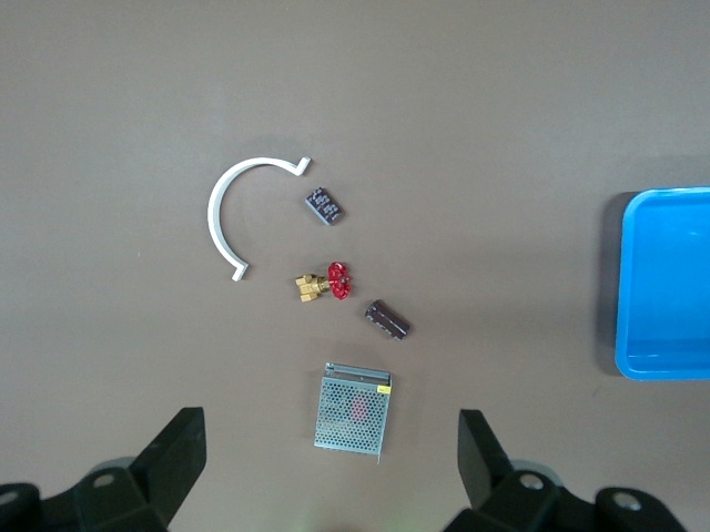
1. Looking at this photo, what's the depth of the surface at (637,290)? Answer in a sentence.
As far as I can tell, the surface at (637,290) is 0.603m from the camera.
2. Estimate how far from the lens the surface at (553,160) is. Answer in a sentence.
The camera sees the surface at (553,160) at a depth of 0.583m.
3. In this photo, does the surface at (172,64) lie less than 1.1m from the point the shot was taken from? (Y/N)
Y.
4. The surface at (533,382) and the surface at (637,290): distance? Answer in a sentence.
The surface at (637,290) lies at a distance from the surface at (533,382) of about 0.196m.
